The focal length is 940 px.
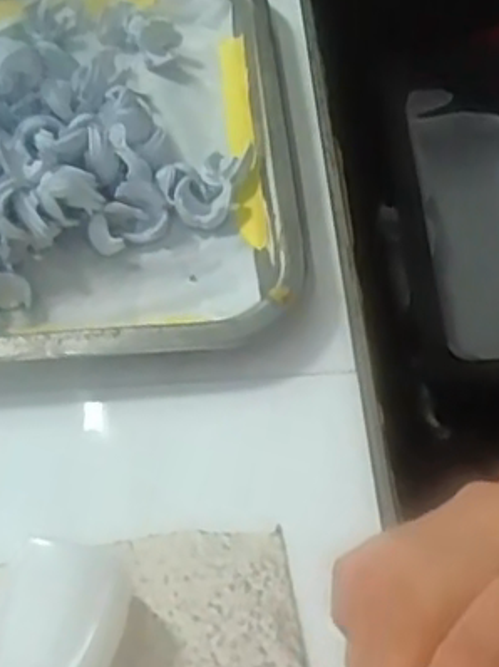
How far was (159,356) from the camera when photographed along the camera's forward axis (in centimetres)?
37.9

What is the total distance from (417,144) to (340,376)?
0.434 m

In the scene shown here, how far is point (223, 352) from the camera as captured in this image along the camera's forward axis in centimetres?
37.9

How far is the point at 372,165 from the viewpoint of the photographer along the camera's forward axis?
2.459 feet

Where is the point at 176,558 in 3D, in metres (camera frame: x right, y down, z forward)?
(-0.027, 0.081, 0.337)

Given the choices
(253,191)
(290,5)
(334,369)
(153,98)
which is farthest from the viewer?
(290,5)

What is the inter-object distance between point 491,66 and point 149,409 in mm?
531

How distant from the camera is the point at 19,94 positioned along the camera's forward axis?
433 mm

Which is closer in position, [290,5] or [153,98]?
[153,98]

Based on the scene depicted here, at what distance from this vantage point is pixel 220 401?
0.387 meters

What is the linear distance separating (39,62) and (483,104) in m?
0.457

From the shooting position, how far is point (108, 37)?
504mm

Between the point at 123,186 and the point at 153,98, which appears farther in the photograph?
the point at 153,98

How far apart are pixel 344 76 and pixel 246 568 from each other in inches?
19.08

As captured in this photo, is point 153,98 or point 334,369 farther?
point 153,98

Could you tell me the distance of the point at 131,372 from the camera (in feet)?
1.247

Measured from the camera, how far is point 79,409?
38.4 centimetres

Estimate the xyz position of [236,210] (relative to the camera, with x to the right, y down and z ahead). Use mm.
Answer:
(-6, -56, 435)

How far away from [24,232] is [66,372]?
0.234 feet

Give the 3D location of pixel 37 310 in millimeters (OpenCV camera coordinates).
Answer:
(-92, -10, 402)

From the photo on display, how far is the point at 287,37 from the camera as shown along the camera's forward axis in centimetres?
52.1

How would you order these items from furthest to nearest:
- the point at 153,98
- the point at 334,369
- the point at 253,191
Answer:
the point at 153,98, the point at 253,191, the point at 334,369

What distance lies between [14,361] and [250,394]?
0.318 feet
